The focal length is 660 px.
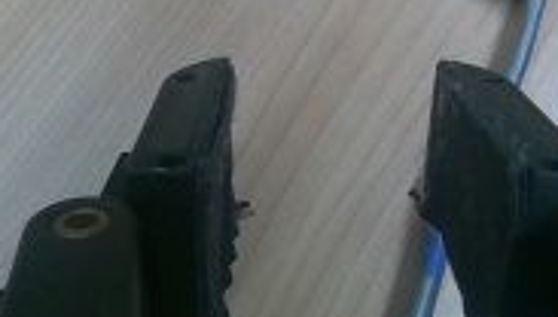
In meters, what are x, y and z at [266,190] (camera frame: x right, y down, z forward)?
(-0.003, 0.008, 0.175)

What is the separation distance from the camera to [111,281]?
65 mm

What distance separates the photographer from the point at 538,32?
0.580ft

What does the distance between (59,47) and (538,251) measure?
5.66 inches

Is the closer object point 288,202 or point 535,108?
point 535,108

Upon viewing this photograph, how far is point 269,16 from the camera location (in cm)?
18.0

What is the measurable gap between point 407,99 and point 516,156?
9.9 cm

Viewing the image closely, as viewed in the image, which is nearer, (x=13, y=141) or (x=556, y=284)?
(x=556, y=284)

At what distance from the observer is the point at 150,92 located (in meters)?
0.179

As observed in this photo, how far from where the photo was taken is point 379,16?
0.588ft

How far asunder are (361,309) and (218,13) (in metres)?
0.087

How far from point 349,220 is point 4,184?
0.092 meters

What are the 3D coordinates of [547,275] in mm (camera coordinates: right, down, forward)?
(32, 14, 80)

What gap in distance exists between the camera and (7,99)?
0.180 meters

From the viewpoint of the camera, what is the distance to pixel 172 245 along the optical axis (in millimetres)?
79

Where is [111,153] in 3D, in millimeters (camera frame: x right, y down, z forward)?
(-45, -1, 177)

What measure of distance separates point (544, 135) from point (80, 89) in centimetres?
13.2

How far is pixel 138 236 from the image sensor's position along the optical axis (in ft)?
0.241

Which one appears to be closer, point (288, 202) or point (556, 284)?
point (556, 284)

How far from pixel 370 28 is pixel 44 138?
3.68 inches

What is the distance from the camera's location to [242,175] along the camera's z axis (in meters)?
0.175
